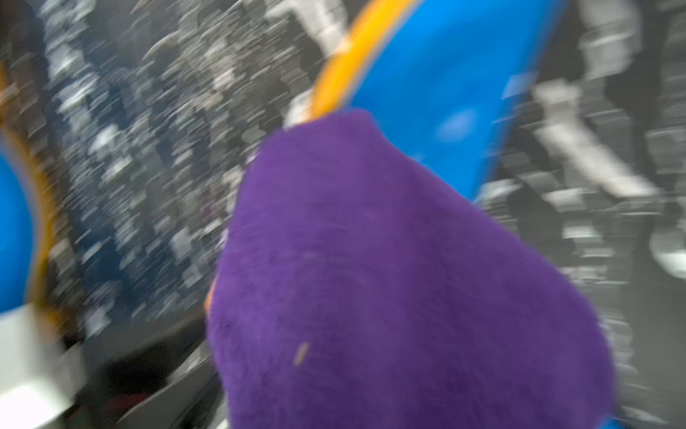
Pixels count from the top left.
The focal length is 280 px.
<question>Could you estimate how far the point at (x=620, y=391) is from the camera?
[a] 11 cm
[b] 16 cm
[c] 24 cm
[d] 37 cm</question>
<answer>[b]</answer>
<question>From where this photo was taken, how far away is the point at (x=599, y=77)?
[a] 28 cm
[b] 16 cm</question>
<answer>[b]</answer>
<question>Let me know the depth of the point at (x=651, y=133).
[a] 15 cm
[b] 8 cm</question>
<answer>[a]</answer>
<question>What distance separates the point at (x=534, y=223) from the camera?
[a] 36 cm
[b] 17 cm</question>
<answer>[b]</answer>
